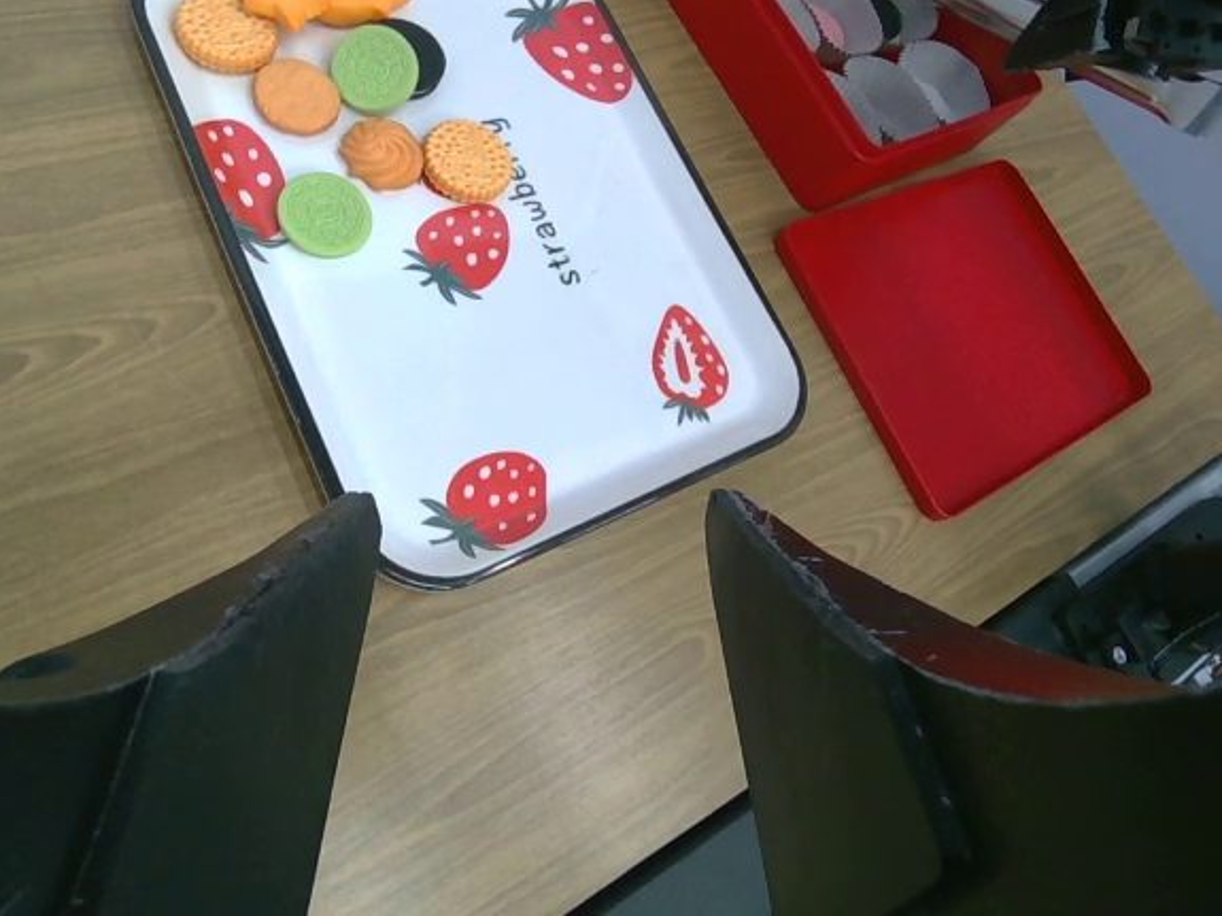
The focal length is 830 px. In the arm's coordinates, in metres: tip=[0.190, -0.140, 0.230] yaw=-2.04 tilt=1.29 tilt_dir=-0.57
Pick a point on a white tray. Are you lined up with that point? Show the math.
White tray: pixel (585, 396)
Going straight down, the gripper lands at: (362, 646)
Gap right in the picture ≈ 0.101 m
Gap up in the picture ≈ 0.126 m
Picture right, in the arm's axes = (cos(yaw), sin(yaw)) = (cos(-2.04), sin(-2.04)) = (-0.452, -0.892)
Picture up, in the arm's axes = (-sin(yaw), cos(yaw)) = (0.892, -0.452)
Move = gap right * picture right + gap up * picture up = 0.101 * (-0.452, -0.892) + 0.126 * (0.892, -0.452) = (0.067, -0.147) m
New position = tip + move = (0.190, -0.140) + (0.067, -0.147) = (0.257, -0.287) m
Length of the move = sqrt(0.067^2 + (-0.147)^2) = 0.162 m
Lined up (within 0.02 m)? 0.162 >= 0.02, so no
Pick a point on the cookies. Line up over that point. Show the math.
Cookies: pixel (375, 71)
Going straight down, the gripper lands at: (362, 646)
Gap right in the picture ≈ -0.021 m
Gap up in the picture ≈ 0.283 m
Picture right, in the arm's axes = (cos(yaw), sin(yaw)) = (cos(-2.04), sin(-2.04)) = (-0.452, -0.892)
Picture up, in the arm's axes = (-sin(yaw), cos(yaw)) = (0.892, -0.452)
Move = gap right * picture right + gap up * picture up = -0.021 * (-0.452, -0.892) + 0.283 * (0.892, -0.452) = (0.262, -0.109) m
New position = tip + move = (0.190, -0.140) + (0.262, -0.109) = (0.452, -0.249) m
Length of the move = sqrt(0.262^2 + (-0.109)^2) = 0.284 m
Lined up before moving (within 0.02 m)? 0.284 >= 0.02, so no
